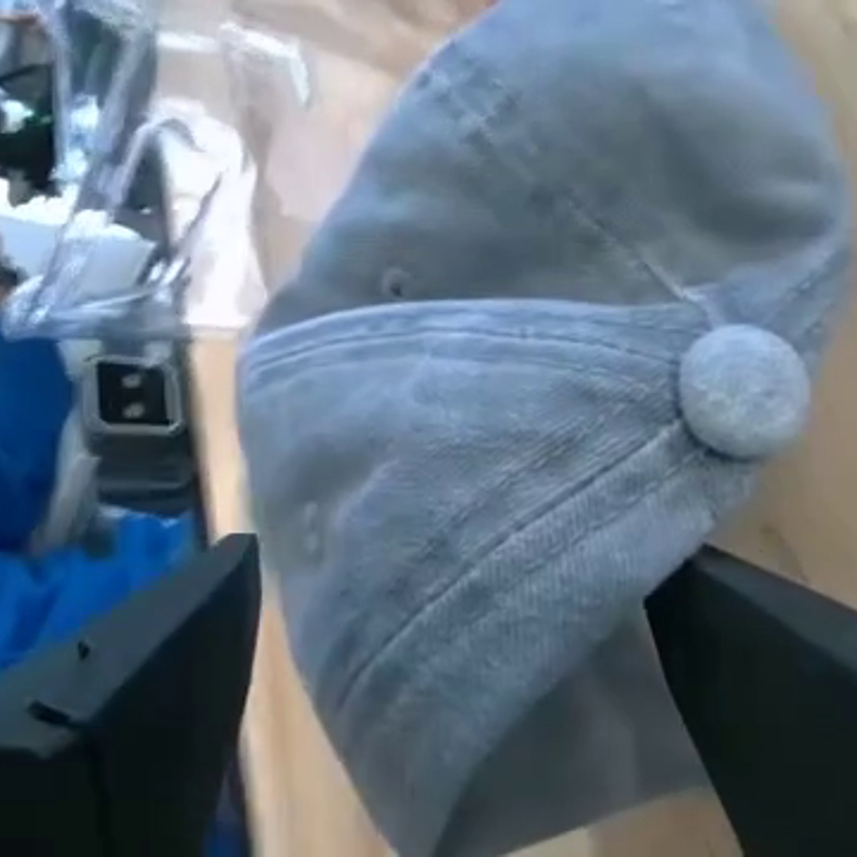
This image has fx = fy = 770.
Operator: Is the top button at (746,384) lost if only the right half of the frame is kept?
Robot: no
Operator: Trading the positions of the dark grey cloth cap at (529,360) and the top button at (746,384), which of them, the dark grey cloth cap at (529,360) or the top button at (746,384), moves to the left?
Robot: the top button
